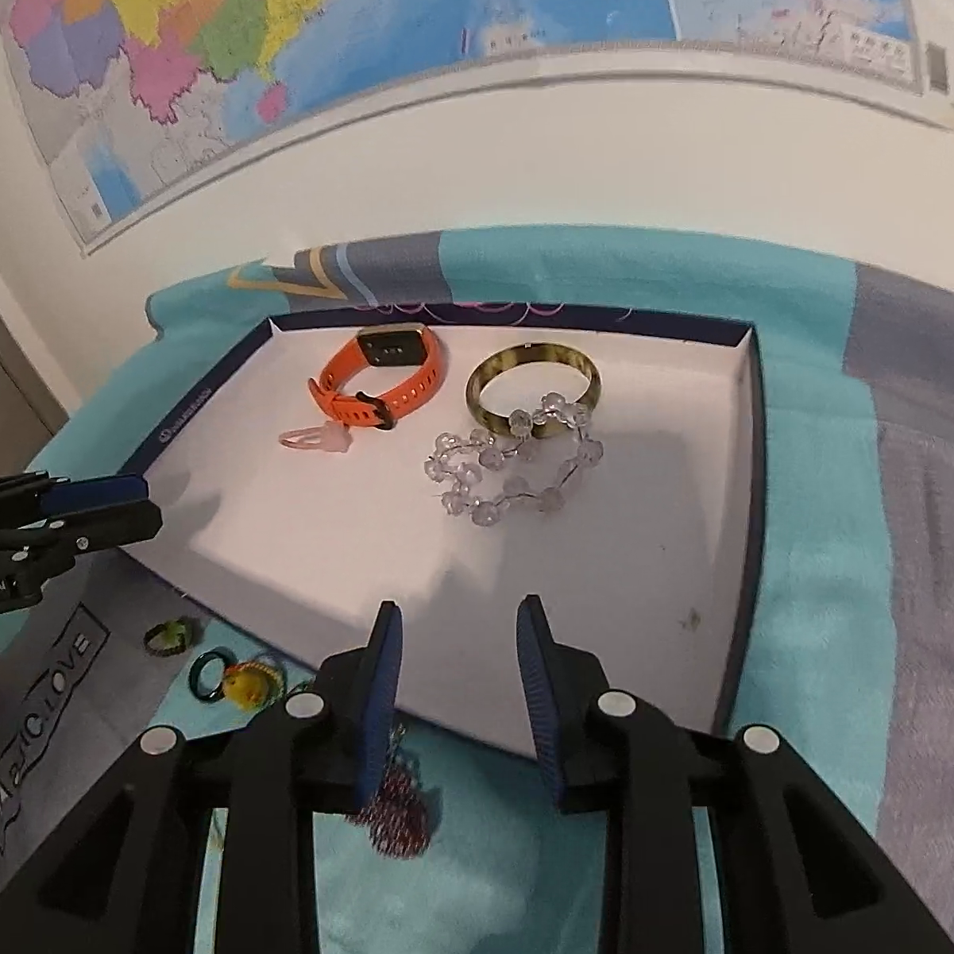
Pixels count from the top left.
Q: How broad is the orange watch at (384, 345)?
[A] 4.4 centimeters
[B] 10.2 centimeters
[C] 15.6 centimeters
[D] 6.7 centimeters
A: [D]
